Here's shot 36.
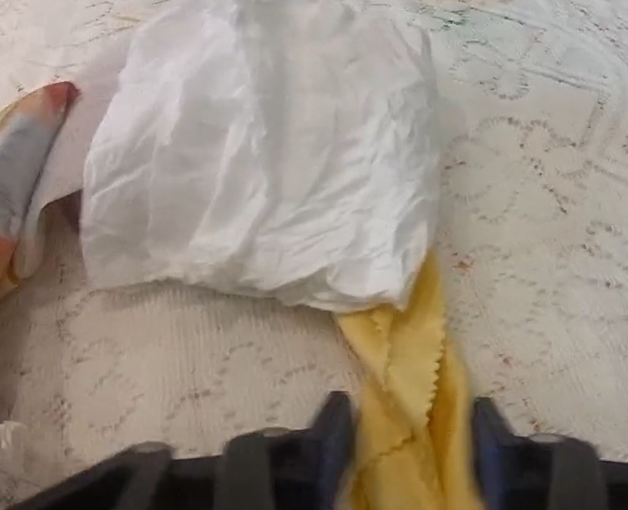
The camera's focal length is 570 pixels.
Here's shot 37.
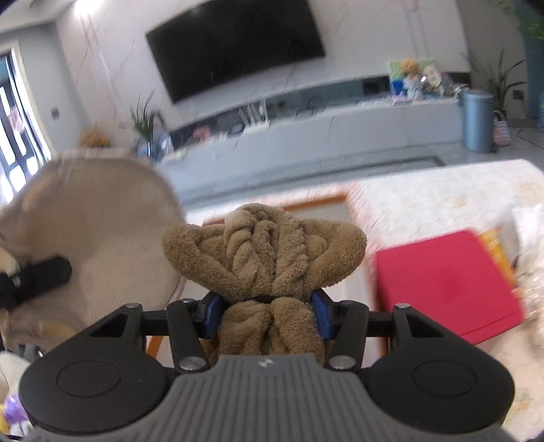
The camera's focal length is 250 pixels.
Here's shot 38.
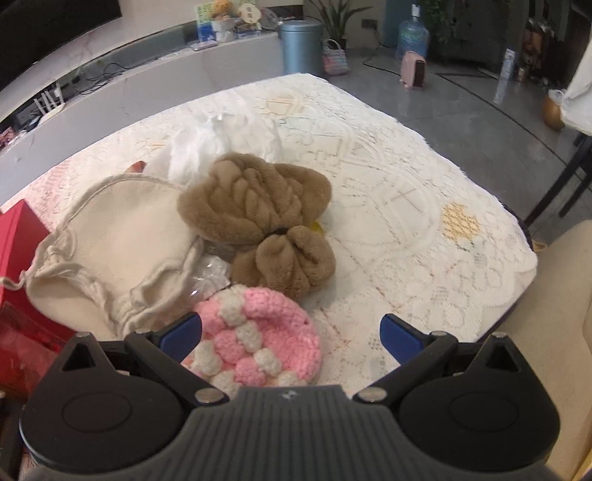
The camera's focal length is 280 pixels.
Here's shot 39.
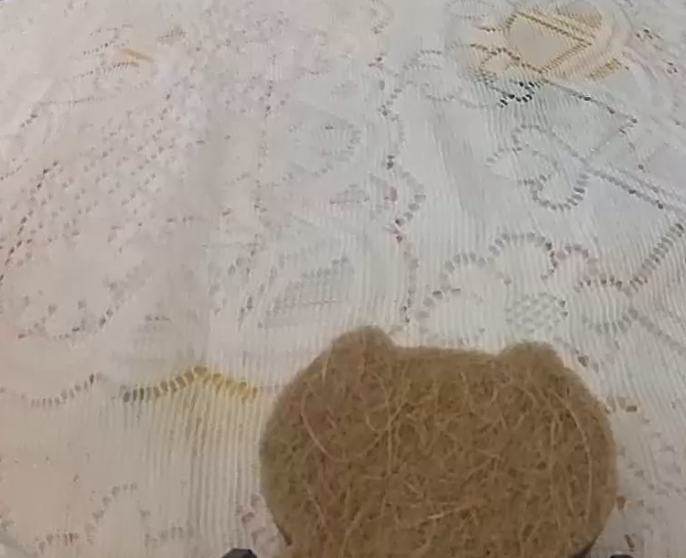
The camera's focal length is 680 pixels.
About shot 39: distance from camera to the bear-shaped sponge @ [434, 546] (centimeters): 10.8
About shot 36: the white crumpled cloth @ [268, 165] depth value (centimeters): 17.2
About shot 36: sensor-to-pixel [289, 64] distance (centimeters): 17.7
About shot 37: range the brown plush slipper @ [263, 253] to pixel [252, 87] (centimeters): 179.0
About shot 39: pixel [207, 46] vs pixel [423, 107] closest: pixel [423, 107]
